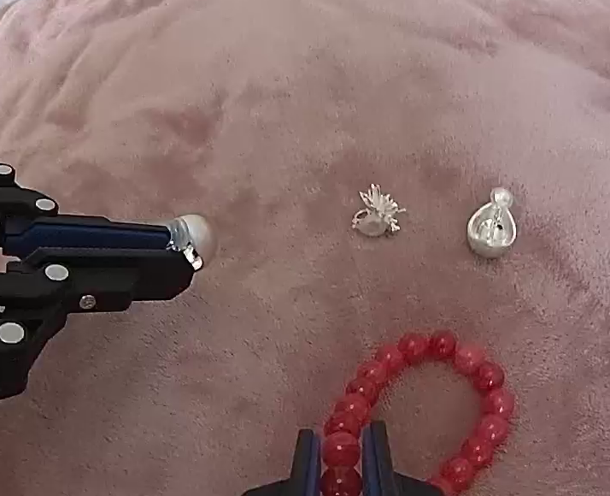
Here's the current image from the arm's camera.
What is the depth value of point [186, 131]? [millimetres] 278 mm
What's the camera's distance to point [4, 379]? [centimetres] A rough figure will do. 11 cm
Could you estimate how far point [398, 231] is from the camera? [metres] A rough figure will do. 0.21 m
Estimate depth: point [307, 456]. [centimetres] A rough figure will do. 10 cm
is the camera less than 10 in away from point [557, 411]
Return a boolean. True
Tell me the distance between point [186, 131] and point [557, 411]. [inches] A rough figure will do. 9 in
